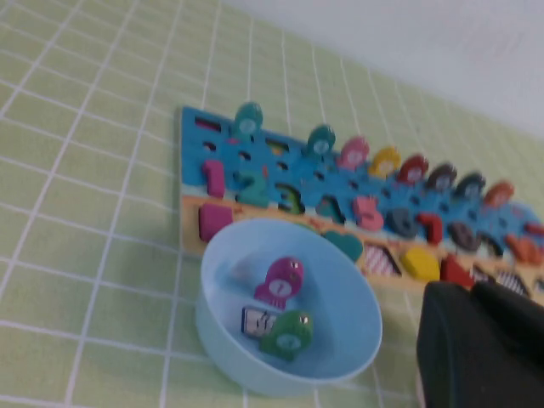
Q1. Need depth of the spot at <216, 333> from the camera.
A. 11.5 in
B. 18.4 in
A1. A. 11.5 in

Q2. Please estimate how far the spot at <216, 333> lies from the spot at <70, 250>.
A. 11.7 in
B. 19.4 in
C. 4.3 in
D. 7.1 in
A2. C. 4.3 in

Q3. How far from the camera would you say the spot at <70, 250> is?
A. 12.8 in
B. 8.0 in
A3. A. 12.8 in

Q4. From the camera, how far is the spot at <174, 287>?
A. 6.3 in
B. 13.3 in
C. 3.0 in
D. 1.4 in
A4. B. 13.3 in

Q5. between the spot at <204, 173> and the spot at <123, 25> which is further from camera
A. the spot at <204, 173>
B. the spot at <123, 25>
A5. B. the spot at <123, 25>

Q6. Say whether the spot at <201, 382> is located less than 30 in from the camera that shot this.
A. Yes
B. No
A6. A. Yes

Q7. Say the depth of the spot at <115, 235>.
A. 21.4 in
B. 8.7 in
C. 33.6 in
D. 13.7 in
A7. D. 13.7 in

